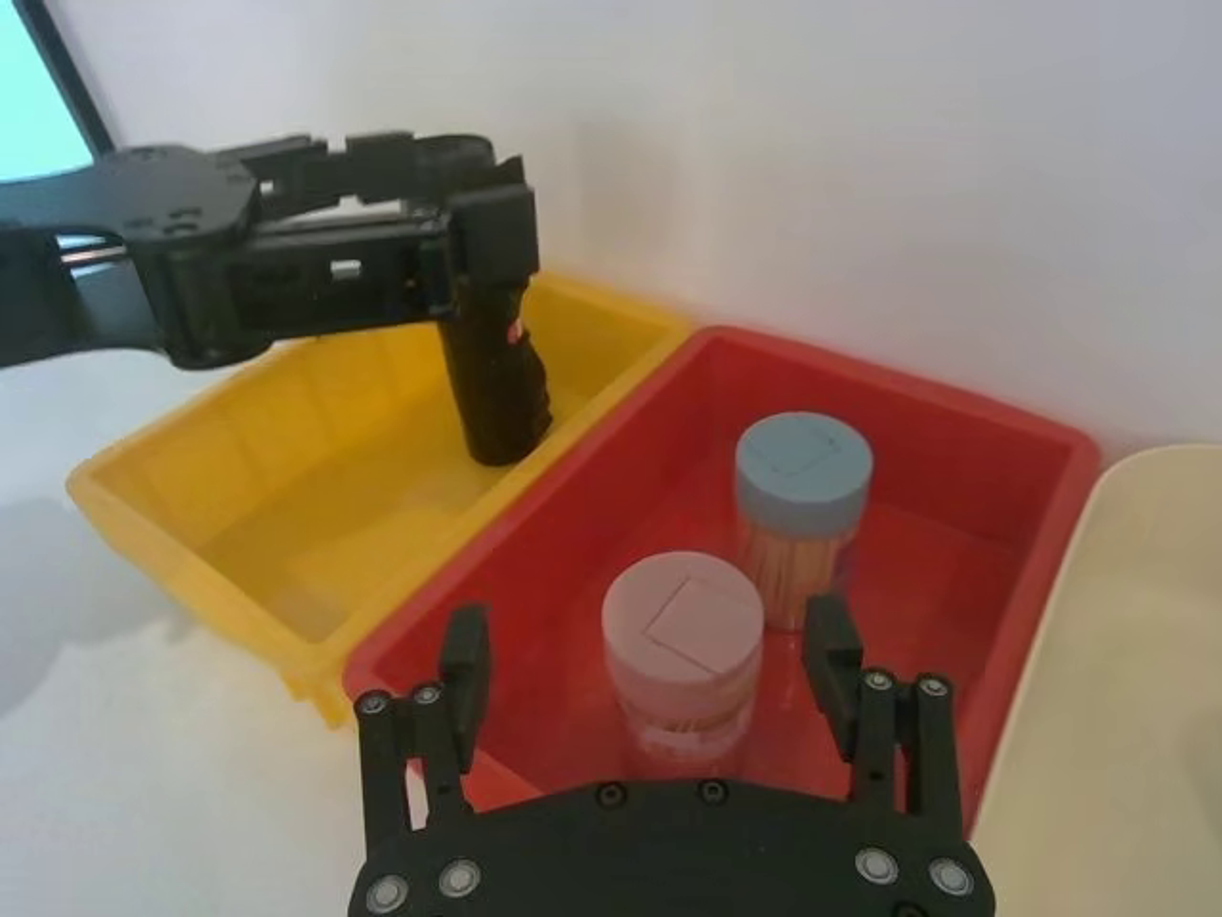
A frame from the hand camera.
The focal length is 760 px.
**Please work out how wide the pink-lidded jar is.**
2 inches

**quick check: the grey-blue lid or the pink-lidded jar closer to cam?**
the pink-lidded jar

